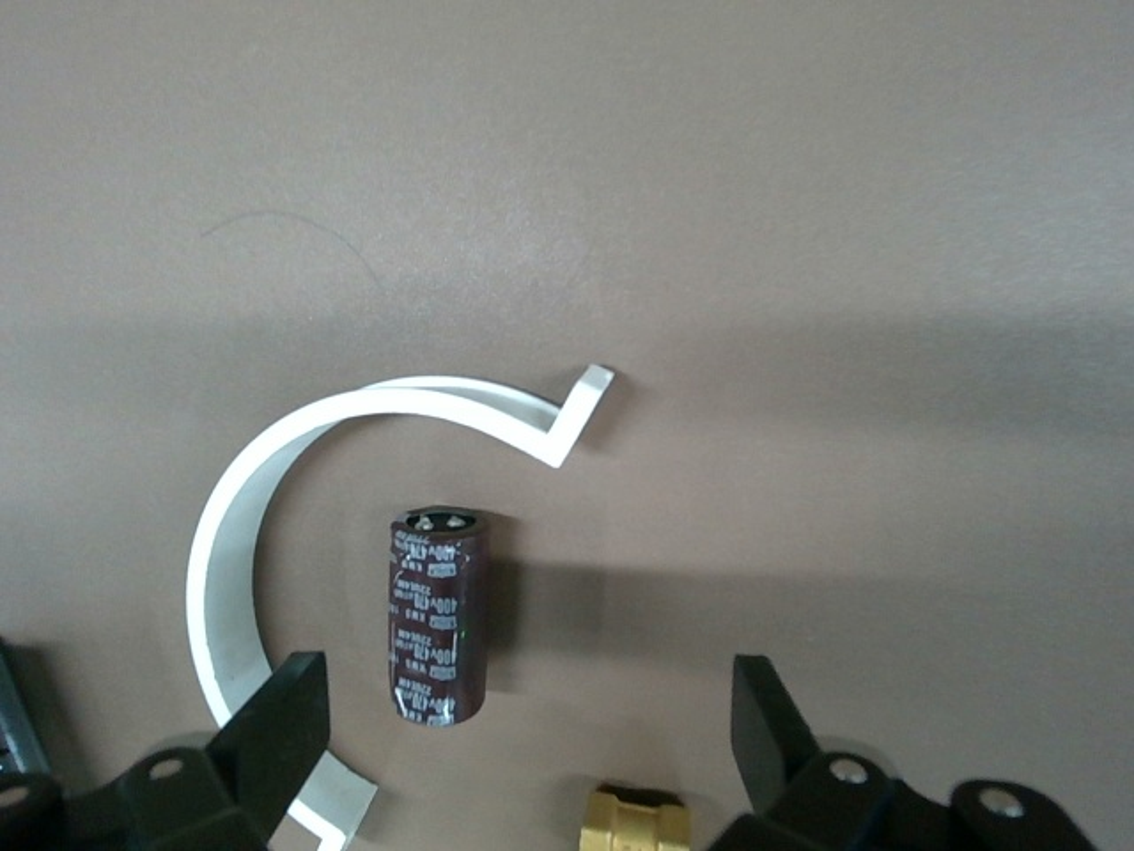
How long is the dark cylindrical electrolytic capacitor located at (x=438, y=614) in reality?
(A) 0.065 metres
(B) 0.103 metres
A
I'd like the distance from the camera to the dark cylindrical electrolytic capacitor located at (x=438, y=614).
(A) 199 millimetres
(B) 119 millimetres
A
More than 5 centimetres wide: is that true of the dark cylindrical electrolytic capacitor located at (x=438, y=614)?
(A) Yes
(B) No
B
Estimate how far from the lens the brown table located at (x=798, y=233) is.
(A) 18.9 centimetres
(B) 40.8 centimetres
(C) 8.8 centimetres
A
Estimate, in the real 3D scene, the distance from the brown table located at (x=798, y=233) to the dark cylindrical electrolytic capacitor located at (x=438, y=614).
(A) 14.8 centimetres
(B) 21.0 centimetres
A
